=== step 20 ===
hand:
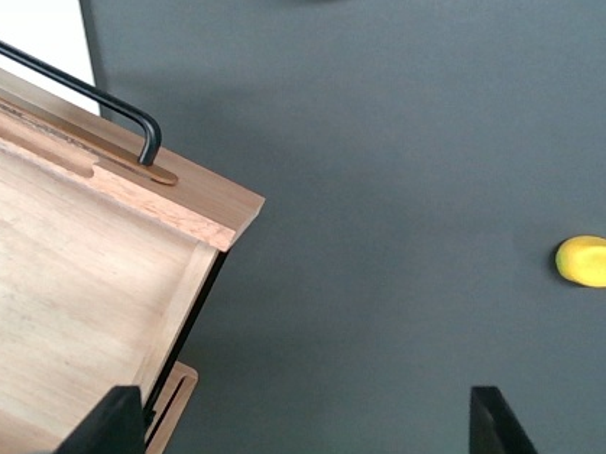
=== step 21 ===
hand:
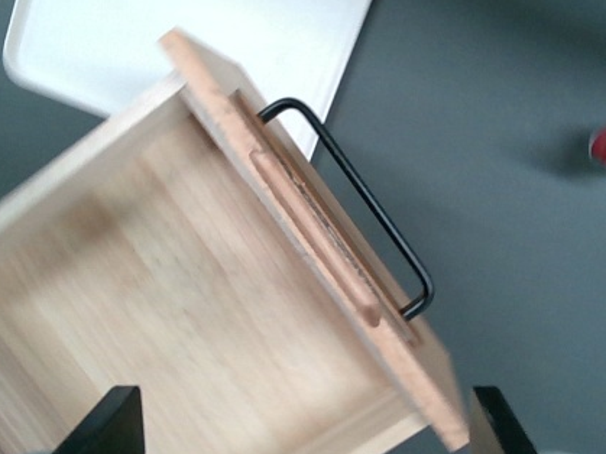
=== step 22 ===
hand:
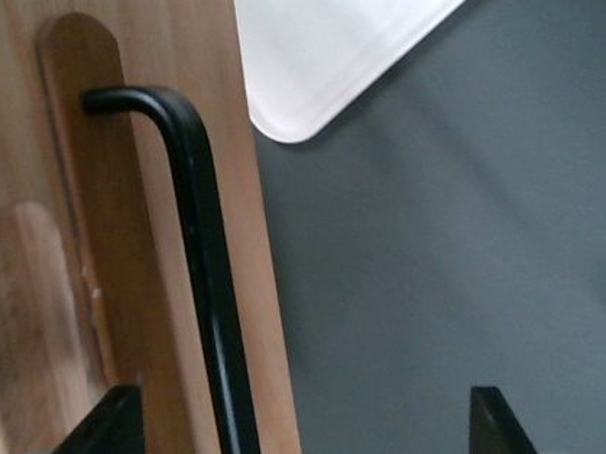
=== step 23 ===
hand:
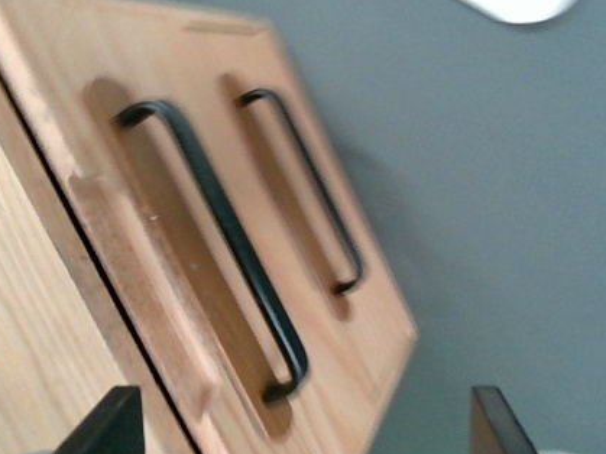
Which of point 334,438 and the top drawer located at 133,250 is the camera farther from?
point 334,438
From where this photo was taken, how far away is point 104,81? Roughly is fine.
approx. 26 centimeters
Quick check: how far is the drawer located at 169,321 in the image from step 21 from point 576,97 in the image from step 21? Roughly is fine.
approx. 47 centimeters
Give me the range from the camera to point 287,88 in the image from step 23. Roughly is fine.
approx. 50 centimeters
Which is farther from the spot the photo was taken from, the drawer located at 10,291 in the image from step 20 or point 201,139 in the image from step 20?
point 201,139 in the image from step 20
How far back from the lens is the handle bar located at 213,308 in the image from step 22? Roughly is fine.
approx. 15 centimeters
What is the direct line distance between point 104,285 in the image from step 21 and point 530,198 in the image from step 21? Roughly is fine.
approx. 44 centimeters
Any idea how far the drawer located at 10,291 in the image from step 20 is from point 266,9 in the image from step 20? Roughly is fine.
approx. 37 centimeters
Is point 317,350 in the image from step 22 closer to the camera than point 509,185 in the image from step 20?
yes
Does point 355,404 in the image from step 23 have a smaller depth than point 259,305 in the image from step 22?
no
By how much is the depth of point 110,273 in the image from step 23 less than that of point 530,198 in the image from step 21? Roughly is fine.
37 centimeters
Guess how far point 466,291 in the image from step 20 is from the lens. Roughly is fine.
approx. 66 centimeters
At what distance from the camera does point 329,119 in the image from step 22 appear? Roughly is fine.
approx. 41 centimeters
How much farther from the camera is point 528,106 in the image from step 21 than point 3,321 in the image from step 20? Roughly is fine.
12 centimeters
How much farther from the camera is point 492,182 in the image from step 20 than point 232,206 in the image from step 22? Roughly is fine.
40 centimeters
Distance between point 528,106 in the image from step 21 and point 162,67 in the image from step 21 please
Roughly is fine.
approx. 41 centimeters
